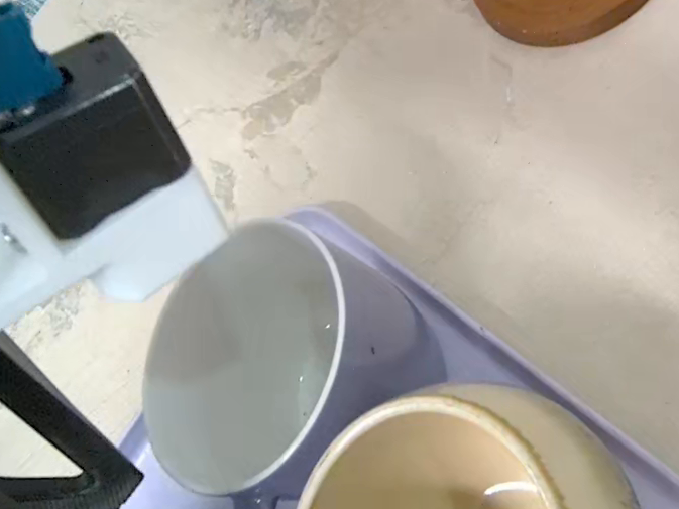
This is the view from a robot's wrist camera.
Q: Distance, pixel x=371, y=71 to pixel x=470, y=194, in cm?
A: It's about 10.3 centimeters.
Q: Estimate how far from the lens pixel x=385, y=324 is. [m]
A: The depth is 0.265 meters.
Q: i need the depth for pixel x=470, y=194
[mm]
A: Somewhere near 316 millimeters.
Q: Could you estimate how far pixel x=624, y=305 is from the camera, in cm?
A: Depth: 25.9 centimeters.
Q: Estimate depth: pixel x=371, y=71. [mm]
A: Around 378 millimeters.
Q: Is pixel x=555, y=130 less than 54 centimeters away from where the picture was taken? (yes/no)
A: yes
